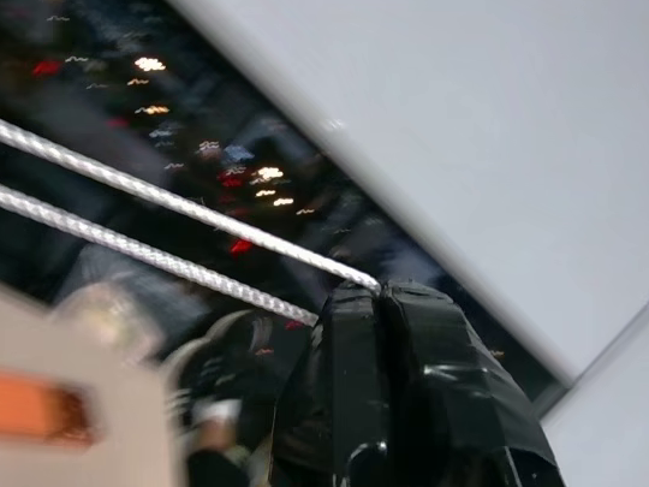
1. How big is the depth gap between the spot at (x=337, y=289) and the spot at (x=435, y=332)?
(a) 0.026 m
(b) 0.013 m
(c) 0.007 m
(a) 0.026 m
2. Depth of the spot at (x=400, y=352) from the viewer?
(a) 0.068 m
(b) 0.118 m
(a) 0.068 m
3. Depth estimate for the spot at (x=436, y=373), please.
(a) 0.061 m
(b) 0.034 m
(a) 0.061 m
4. I'd like the distance from the camera to the spot at (x=438, y=348).
(a) 0.139 m
(b) 0.030 m
(c) 0.065 m
(c) 0.065 m
